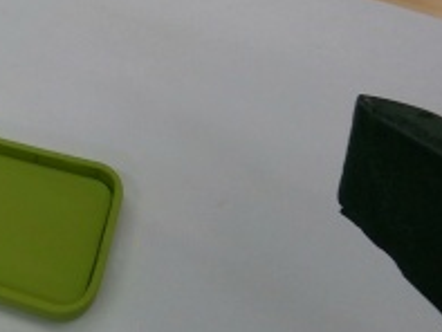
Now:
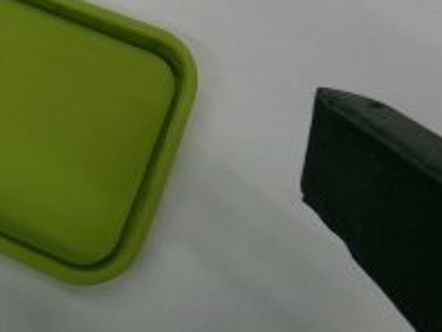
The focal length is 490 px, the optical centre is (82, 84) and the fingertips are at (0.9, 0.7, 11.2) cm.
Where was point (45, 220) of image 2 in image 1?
[26, 280]
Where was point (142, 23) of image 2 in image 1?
[87, 160]
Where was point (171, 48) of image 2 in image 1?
[105, 172]
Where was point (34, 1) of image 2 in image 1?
[22, 155]
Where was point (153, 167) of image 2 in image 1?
[100, 242]
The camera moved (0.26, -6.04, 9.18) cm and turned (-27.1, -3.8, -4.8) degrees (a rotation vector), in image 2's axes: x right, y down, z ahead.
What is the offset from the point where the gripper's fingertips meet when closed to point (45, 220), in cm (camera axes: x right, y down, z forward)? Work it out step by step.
In image 1: (26, 280)
Lens distortion: small
Corrected for the turn = (26, 280) rotated by (27.1, 3.8, 4.8) degrees = (56, 35)
Parallax in y = 35 − 220 = -185 px
Pixels from centre = 35 − 84 = -49 px
Depth = (focal length × move down − pixels from centre × move ahead) ÷ parallax = (490 × (-6.04) − (-49) × 9.18) ÷ (-185) = (-2959.6 − (-449.82)) ÷ (-185) = -2509.78 ÷ (-185) = 13.6 cm
Right of the camera = (x − centre x) × depth ÷ focal length = (45 − 82) × 13.6 ÷ 490 = -1.0 cm
Down from the camera = (y − centre y) × depth ÷ focal length = (220 − 84) × 13.6 ÷ 490 = 3.8 cm
From the fingertips = (right, down, depth) − fingertips = (-1.0, 3.8, 13.6) − (0.9, 0.7, 11.2) = (-1.9, 3.1, 2.4) cm
Between the fingers? no
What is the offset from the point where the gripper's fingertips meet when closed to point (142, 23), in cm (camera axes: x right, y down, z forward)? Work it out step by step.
In image 1: (87, 160)
Lens distortion: small
Corrected for the turn = (87, 160) rotated by (27.1, 3.8, 4.8) degrees = (125, -76)
Parallax in y = -76 − 23 = -99 px
Pixels from centre = -76 − 84 = -160 px
Depth = (focal length × move down − pixels from centre × move ahead) ÷ parallax = (490 × (-6.04) − (-160) × 9.18) ÷ (-99) = (-2959.6 − (-1468.8)) ÷ (-99) = -1490.8 ÷ (-99) = 15.1 cm
Right of the camera = (x − centre x) × depth ÷ focal length = (142 − 82) × 15.1 ÷ 490 = 1.8 cm
Down from the camera = (y − centre y) × depth ÷ focal length = (23 − 84) × 15.1 ÷ 490 = -1.9 cm
From the fingertips = (right, down, depth) − fingertips = (1.8, -1.9, 15.1) − (0.9, 0.7, 11.2) = (0.9, -2.6, 3.9) cm
Between the fingers? no
